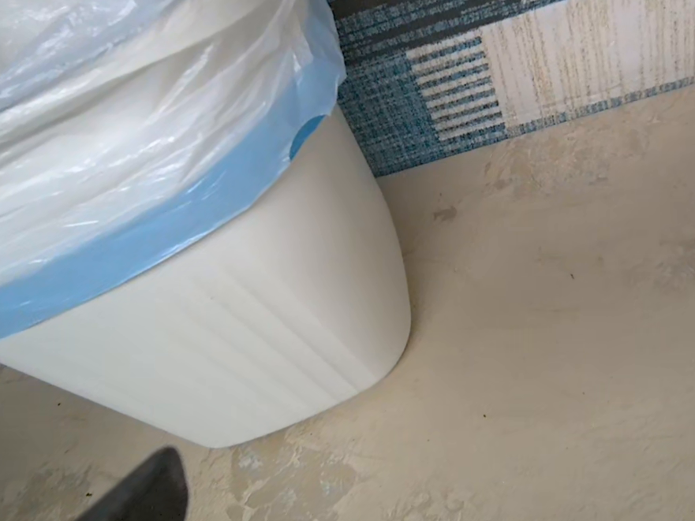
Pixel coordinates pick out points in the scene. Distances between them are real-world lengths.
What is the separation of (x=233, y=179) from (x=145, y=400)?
0.182 m

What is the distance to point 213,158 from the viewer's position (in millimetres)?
222

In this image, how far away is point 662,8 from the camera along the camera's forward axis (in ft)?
1.296

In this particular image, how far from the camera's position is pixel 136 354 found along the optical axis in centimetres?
31.5

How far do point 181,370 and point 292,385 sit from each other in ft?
0.237

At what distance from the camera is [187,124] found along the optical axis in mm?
211

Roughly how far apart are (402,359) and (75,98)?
0.287 metres

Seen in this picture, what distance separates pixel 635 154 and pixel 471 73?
0.533 feet

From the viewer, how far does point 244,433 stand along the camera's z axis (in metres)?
0.414

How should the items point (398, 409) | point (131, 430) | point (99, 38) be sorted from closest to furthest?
point (99, 38), point (398, 409), point (131, 430)

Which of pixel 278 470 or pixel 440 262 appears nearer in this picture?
pixel 278 470

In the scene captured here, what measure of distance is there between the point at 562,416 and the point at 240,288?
0.215 m

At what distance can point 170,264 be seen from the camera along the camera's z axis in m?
0.264

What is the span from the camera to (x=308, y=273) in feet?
0.989

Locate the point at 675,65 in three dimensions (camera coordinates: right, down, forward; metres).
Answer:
(0.302, -0.168, 0.430)

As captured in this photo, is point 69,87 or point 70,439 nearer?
point 69,87

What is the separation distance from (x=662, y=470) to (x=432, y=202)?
27.3 cm

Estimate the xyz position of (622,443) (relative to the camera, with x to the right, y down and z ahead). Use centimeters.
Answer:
(16.9, 10.4, 31.5)

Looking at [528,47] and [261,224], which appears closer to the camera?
[261,224]

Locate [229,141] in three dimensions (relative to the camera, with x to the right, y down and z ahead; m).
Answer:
(-0.045, -0.046, 0.222)

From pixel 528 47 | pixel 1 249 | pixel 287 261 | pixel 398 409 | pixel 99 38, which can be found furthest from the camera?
pixel 528 47

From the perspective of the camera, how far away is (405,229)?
487 mm

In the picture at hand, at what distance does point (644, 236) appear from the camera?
37.4 centimetres
